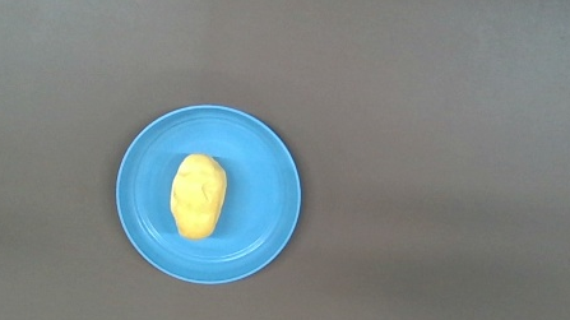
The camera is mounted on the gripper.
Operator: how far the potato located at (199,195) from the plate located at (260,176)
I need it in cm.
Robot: Around 8.2 cm
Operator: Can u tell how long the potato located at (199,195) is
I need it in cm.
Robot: Around 8.7 cm
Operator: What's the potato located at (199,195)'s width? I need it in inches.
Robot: Around 2.1 in
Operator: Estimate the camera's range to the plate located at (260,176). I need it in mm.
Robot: Around 547 mm
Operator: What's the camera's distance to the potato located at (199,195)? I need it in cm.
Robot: Around 49.4 cm
